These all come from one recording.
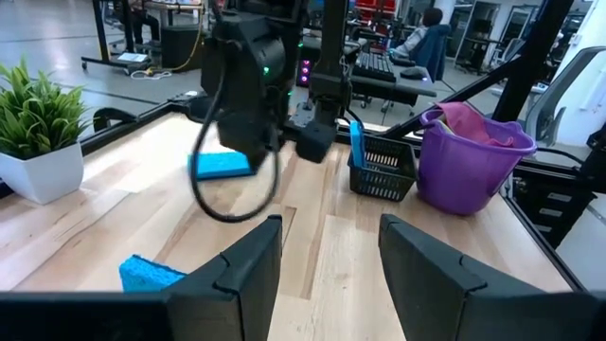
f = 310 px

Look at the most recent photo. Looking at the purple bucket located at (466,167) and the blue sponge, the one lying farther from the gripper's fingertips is the purple bucket.
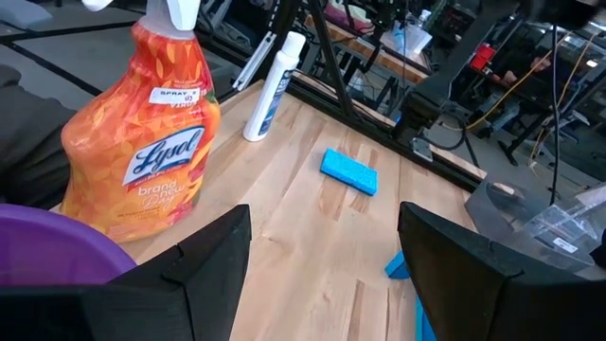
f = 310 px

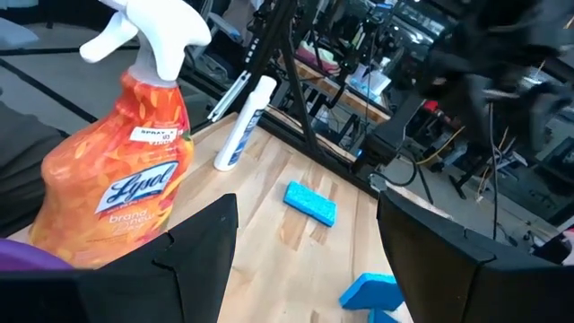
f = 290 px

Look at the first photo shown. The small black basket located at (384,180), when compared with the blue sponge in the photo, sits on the right.
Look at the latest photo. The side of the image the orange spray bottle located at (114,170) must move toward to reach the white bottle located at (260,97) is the right.
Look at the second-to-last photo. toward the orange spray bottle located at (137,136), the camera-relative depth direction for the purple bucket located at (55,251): farther
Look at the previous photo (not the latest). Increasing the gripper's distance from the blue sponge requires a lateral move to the left.
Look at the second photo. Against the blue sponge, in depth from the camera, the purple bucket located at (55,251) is closer.
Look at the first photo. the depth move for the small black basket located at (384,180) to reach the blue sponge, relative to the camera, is closer
